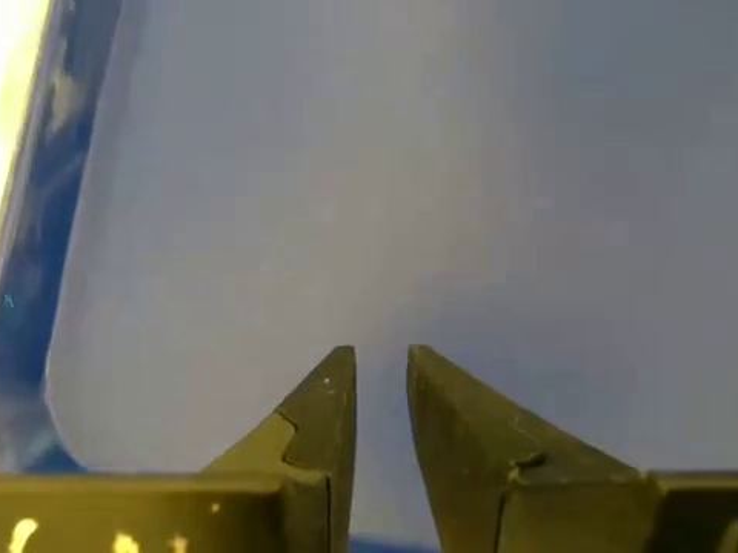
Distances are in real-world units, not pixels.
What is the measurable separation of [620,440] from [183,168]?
206 mm

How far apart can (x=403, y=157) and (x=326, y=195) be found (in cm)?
3.5

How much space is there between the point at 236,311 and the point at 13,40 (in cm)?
18.0

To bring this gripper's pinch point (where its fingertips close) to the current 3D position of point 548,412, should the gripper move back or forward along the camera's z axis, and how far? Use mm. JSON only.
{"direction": "forward", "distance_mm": 79}

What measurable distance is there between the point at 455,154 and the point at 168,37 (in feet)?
0.469

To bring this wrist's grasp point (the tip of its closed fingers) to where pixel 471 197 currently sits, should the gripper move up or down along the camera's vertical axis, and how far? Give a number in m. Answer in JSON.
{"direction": "up", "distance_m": 0.051}

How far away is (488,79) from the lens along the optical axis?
0.206 meters

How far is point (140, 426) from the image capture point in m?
0.200

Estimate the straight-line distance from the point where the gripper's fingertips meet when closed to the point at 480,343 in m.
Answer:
0.093

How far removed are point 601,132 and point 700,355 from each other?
9.0cm

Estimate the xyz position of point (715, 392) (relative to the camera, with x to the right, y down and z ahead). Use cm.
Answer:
(12.5, 4.2, 18.5)

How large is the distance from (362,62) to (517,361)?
13.9cm

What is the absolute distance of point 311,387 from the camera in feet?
0.262

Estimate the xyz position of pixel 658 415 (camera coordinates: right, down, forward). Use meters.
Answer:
(0.105, 0.051, 0.186)

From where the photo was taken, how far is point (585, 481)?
0.143 ft

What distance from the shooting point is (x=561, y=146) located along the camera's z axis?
0.199m

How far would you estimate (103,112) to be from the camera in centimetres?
22.2

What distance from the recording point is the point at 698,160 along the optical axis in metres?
0.192

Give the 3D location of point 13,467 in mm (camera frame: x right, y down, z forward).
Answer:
(-150, 81, 198)

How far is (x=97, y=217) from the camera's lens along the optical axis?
216mm

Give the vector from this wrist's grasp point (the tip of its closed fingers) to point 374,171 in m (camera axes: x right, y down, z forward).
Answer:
(-0.001, -0.063, 0.095)

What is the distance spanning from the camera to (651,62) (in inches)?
7.93
